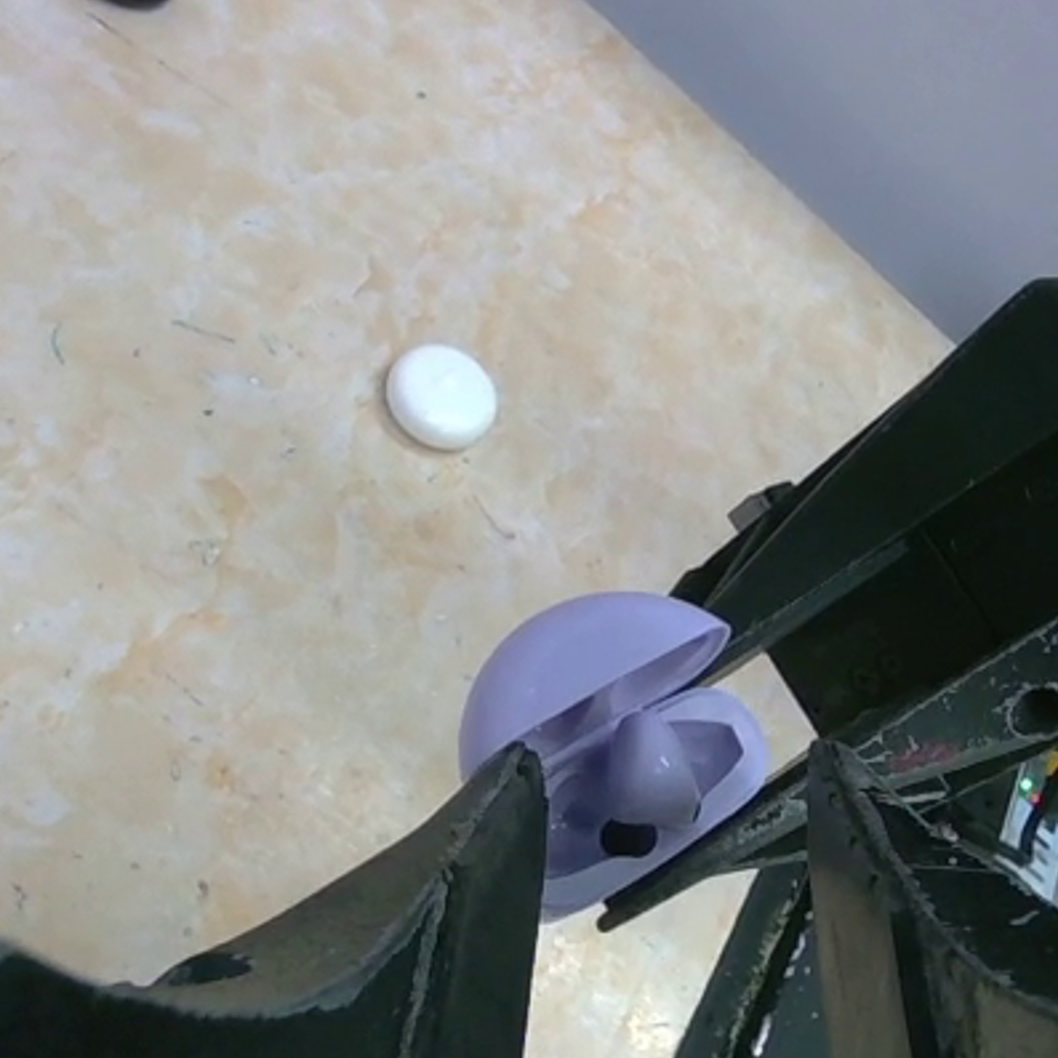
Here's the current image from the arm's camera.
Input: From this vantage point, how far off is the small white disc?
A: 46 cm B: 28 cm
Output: A
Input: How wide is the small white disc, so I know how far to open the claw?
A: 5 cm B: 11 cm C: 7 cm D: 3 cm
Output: A
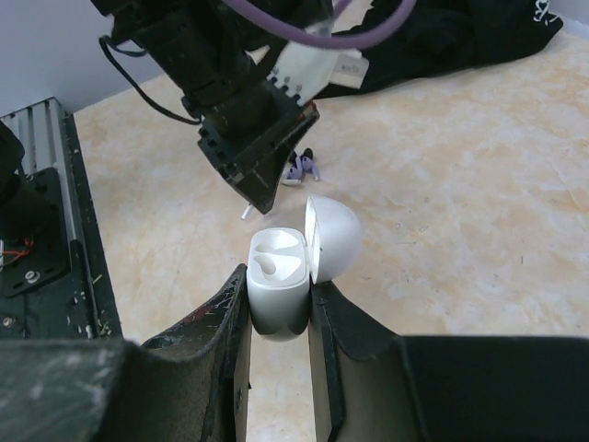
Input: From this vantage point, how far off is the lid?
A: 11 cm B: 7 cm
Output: A
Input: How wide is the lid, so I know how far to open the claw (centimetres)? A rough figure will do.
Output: 2 cm
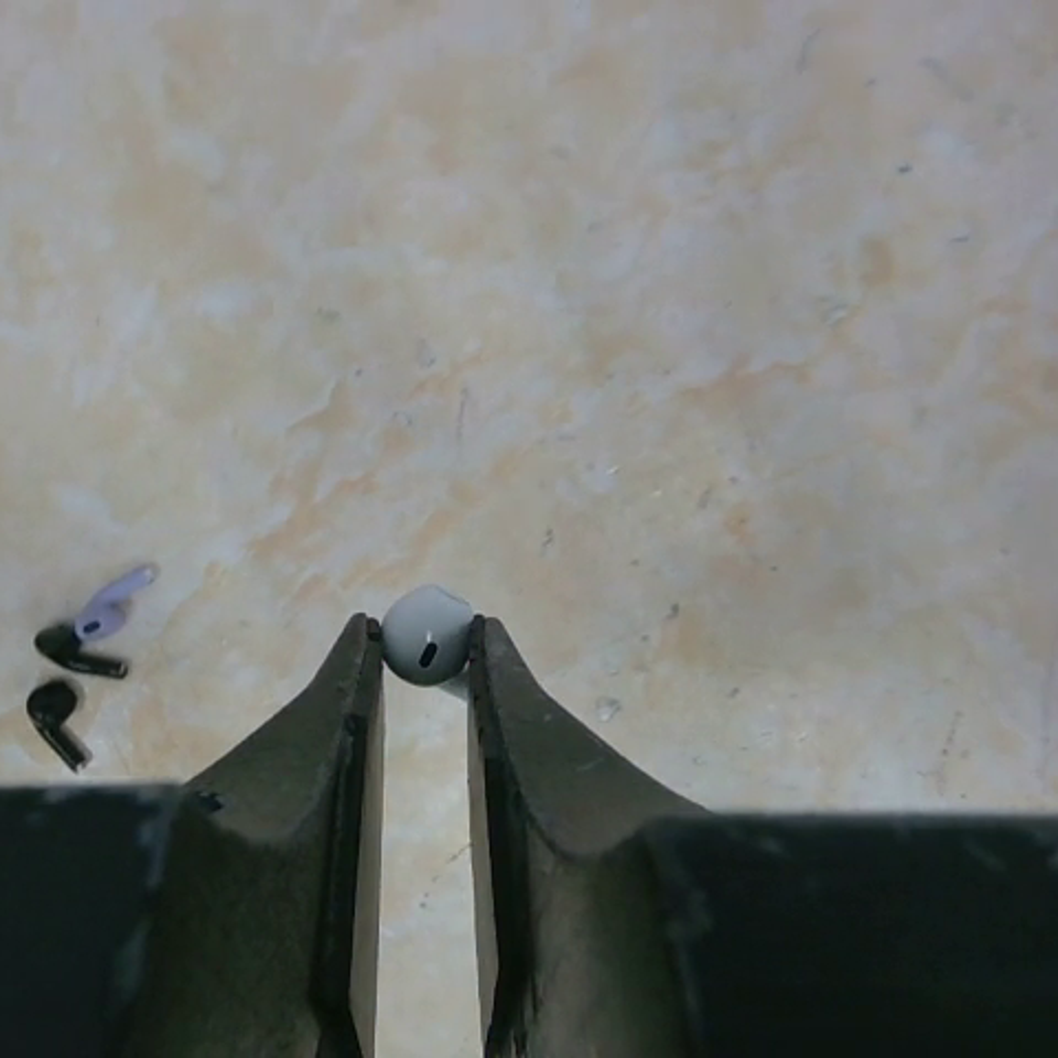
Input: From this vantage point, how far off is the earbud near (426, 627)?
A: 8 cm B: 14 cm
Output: B
